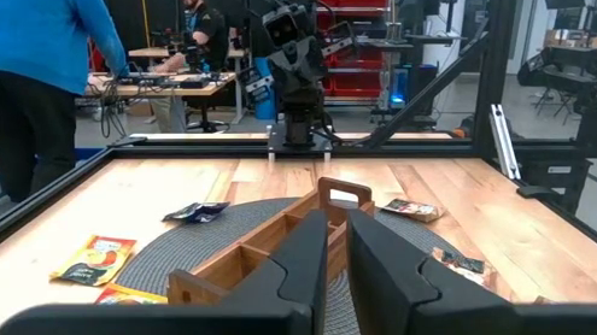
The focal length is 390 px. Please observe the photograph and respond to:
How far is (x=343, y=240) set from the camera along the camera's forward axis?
395 millimetres

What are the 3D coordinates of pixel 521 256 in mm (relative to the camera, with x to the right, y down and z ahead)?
(254, 101, 440)

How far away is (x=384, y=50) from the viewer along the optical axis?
363.7 centimetres

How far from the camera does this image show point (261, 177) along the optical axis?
669 millimetres

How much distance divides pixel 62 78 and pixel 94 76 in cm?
60.8

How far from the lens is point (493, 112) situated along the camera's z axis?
0.720 metres

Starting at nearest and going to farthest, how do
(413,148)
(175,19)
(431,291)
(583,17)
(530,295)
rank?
(431,291)
(530,295)
(413,148)
(583,17)
(175,19)

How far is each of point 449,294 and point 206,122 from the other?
3581 mm

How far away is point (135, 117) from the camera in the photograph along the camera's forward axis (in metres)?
3.848

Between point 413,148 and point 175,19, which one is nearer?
point 413,148

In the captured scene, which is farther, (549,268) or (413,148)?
(413,148)

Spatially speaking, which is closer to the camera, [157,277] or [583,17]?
[157,277]

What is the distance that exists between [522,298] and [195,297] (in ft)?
1.009

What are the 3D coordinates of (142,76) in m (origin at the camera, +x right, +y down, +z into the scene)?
(-0.883, -0.518, 2.209)

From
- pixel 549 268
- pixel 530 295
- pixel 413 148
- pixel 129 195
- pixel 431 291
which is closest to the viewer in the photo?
pixel 431 291

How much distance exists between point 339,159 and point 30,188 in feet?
5.857

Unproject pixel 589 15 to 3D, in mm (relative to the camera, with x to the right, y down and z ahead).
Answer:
(2870, -1508, 3762)

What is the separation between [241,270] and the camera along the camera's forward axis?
374 mm

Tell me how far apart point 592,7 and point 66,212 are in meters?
4.821

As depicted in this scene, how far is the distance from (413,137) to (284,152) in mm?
277

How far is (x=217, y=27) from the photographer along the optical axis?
2954mm

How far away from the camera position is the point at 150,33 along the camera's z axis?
4.508 m

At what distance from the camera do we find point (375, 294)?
0.078m
